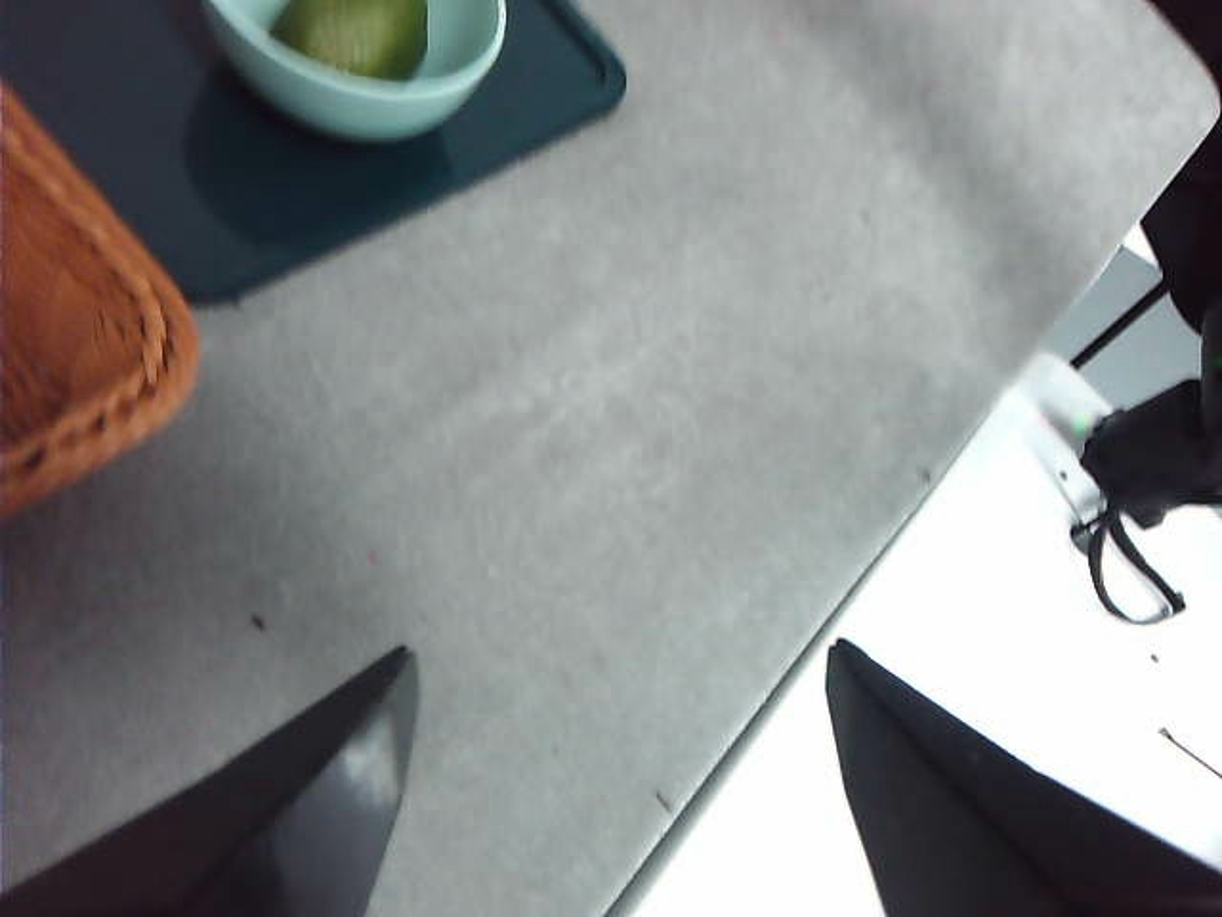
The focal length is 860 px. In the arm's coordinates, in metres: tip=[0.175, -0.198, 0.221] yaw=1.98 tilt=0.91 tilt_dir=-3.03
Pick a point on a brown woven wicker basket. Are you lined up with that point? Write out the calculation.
Brown woven wicker basket: pixel (100, 348)
Going straight down, the gripper lands at: (413, 824)
Gap right in the image ≈ -0.118 m
Gap up in the image ≈ 0.127 m
Image right, in the arm's axes = (cos(yaw), sin(yaw)) = (cos(1.98), sin(1.98)) = (-0.398, 0.917)
Image up, in the arm's axes = (-sin(yaw), cos(yaw)) = (-0.917, -0.398)
Move = gap right × image right + gap up × image up = -0.118 × (-0.398, 0.917) + 0.127 × (-0.917, -0.398) = (-0.069, -0.159) m
Target = tip + move = (0.175, -0.198) + (-0.069, -0.159) = (0.106, -0.357) m
Distance to move = √((-0.069)² + (-0.159)²) = 0.173 m
Lined up (within 0.02 m)? 0.173 ≥ 0.02, so no
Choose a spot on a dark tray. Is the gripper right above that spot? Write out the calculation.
Dark tray: pixel (239, 195)
Going straight down, the gripper lands at: (413, 824)
Gap right in the image ≈ -0.098 m
Gap up in the image ≈ 0.228 m
Image right, in the arm's axes = (cos(yaw), sin(yaw)) = (cos(1.98), sin(1.98)) = (-0.398, 0.917)
Image up, in the arm's axes = (-sin(yaw), cos(yaw)) = (-0.917, -0.398)
Move = gap right × image right + gap up × image up = -0.098 × (-0.398, 0.917) + 0.228 × (-0.917, -0.398) = (-0.170, -0.181) m
Target = tip + move = (0.175, -0.198) + (-0.170, -0.181) = (0.005, -0.379) m
Distance to move = √((-0.170)² + (-0.181)²) = 0.248 m
Lined up (within 0.02 m)? 0.248 ≥ 0.02, so no
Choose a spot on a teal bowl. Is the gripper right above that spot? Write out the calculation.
Teal bowl: pixel (346, 106)
Going straight down, the gripper lands at: (413, 824)
Gap right in the image ≈ -0.064 m
Gap up in the image ≈ 0.254 m
Image right, in the arm's axes = (cos(yaw), sin(yaw)) = (cos(1.98), sin(1.98)) = (-0.398, 0.917)
Image up, in the arm's axes = (-sin(yaw), cos(yaw)) = (-0.917, -0.398)
Move = gap right × image right + gap up × image up = -0.064 × (-0.398, 0.917) + 0.254 × (-0.917, -0.398) = (-0.207, -0.160) m
Target = tip + move = (0.175, -0.198) + (-0.207, -0.160) = (-0.032, -0.358) m
Distance to move = √((-0.207)² + (-0.160)²) = 0.262 m
Lined up (within 0.02 m)? 0.262 ≥ 0.02, so no
